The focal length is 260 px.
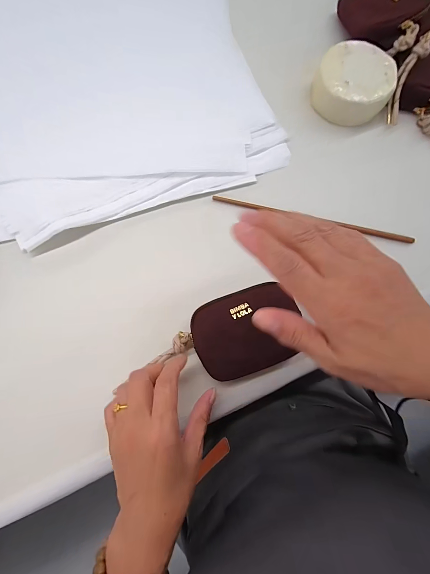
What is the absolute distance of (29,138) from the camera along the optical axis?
0.432m

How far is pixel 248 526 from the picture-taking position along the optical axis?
0.191 meters

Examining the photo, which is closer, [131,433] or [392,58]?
[131,433]

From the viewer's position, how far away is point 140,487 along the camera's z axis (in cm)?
19.7

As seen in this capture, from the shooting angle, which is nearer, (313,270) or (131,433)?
(313,270)

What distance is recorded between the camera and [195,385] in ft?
0.930

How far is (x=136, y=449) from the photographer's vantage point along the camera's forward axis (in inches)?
8.02

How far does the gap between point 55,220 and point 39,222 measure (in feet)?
0.065

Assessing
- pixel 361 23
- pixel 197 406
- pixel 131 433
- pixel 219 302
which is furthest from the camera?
pixel 361 23

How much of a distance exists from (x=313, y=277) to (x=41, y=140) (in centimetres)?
51.9

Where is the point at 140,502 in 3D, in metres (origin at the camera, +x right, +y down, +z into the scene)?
(-0.056, 0.162, 0.197)

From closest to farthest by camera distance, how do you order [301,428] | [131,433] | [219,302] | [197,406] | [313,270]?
[313,270]
[131,433]
[197,406]
[219,302]
[301,428]

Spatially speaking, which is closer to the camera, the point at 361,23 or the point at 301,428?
the point at 301,428

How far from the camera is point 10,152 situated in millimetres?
410

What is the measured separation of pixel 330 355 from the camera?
0.518ft

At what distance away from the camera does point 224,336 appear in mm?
266

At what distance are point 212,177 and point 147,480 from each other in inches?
12.46

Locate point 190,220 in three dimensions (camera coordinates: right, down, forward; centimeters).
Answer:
(-3.2, -8.5, 33.6)

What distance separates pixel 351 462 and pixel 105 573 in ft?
0.732

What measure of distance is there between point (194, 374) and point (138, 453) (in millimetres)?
100

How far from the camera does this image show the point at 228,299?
0.283 meters

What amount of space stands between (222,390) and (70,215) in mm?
261

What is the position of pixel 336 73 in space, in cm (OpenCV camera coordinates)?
(15.0, -26.5, 32.4)
